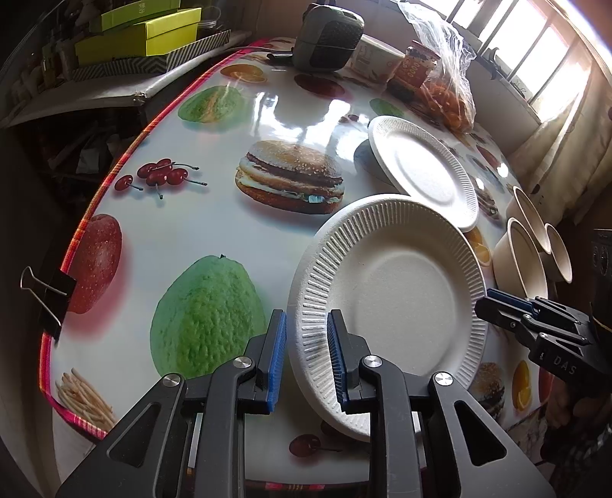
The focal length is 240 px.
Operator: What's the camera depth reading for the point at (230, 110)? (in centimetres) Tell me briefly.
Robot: Looks like 21.5 cm.
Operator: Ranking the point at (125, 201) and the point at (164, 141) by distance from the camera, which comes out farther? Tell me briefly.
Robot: The point at (164, 141) is the farther one.
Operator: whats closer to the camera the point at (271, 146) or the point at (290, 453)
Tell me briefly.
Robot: It looks like the point at (290, 453) is nearer.
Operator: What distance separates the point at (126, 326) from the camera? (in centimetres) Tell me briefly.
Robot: Roughly 11.4 cm.
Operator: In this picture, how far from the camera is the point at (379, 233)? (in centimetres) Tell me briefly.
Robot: About 15.9 cm.
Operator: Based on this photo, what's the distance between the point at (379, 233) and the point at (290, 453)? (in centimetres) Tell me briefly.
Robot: That's roughly 15.8 cm.
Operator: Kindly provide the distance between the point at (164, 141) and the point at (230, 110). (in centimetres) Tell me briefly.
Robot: 8.2 cm
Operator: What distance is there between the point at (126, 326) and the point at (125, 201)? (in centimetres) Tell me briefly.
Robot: 9.9 cm
